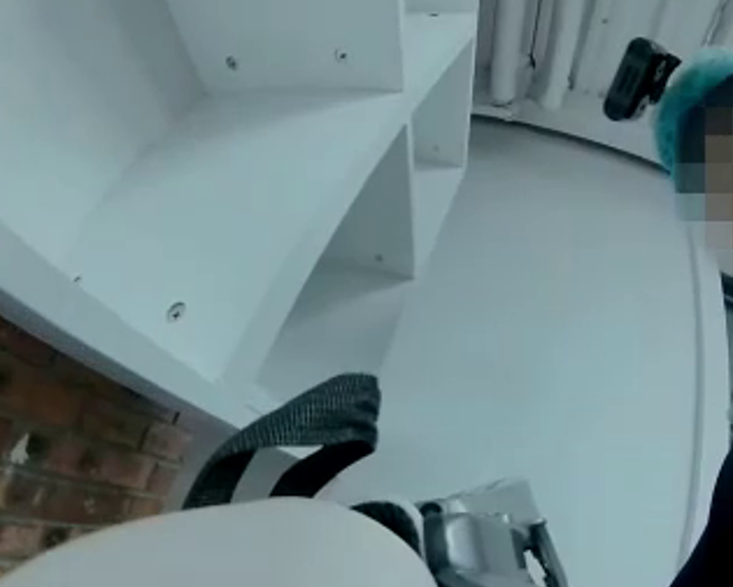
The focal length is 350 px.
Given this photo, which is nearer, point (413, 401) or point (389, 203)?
point (389, 203)

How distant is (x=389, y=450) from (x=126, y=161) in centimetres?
68.3

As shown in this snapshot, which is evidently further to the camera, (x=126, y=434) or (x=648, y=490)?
(x=648, y=490)

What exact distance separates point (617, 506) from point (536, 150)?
1.307 m

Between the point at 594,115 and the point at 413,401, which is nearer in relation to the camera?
the point at 413,401

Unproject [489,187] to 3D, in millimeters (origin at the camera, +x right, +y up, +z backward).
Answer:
(414, 383, -1211)

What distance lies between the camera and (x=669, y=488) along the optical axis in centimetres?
55.1

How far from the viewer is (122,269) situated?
9.82 inches

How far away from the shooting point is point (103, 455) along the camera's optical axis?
1.312ft

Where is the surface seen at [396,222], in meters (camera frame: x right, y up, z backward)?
(0.039, 0.094, -0.478)

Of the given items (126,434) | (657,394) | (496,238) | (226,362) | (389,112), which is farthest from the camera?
(496,238)

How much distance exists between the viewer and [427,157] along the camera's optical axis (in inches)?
28.99

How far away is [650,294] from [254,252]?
1111mm

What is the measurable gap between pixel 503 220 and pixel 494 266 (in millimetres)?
207

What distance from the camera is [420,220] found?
0.649 metres

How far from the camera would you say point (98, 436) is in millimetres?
396

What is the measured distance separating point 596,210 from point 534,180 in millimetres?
247

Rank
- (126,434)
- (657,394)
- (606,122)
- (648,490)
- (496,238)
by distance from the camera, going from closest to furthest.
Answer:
(126,434)
(648,490)
(657,394)
(496,238)
(606,122)

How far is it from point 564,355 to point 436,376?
1.107ft

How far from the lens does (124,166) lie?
13.09 inches

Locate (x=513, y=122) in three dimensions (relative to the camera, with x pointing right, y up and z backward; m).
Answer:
(0.605, 0.778, -1.475)

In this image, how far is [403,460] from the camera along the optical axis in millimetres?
703

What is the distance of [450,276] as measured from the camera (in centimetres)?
99.3
